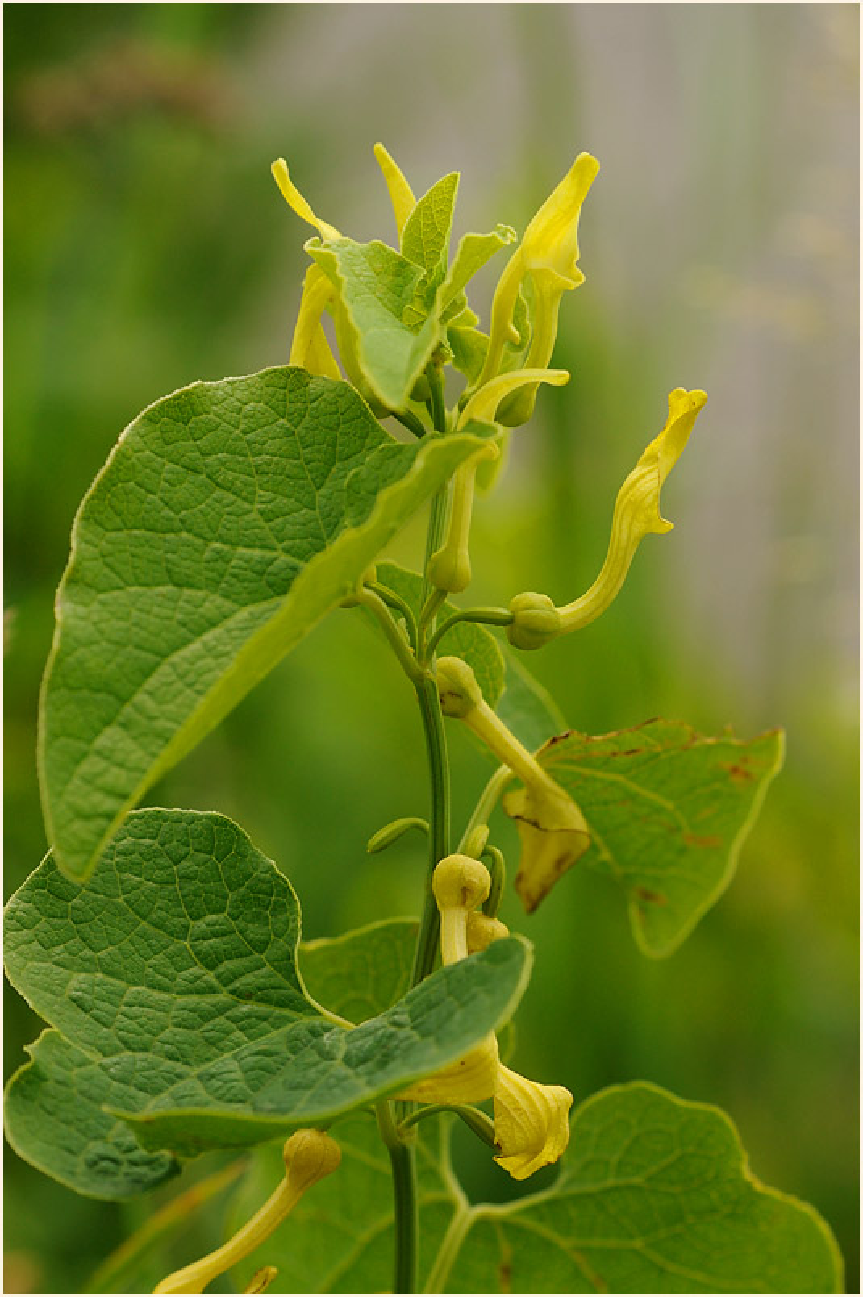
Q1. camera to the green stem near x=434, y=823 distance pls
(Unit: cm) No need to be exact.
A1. 19

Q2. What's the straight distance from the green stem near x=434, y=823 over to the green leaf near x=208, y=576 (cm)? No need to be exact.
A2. 3

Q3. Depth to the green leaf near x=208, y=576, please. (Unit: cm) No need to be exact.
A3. 17

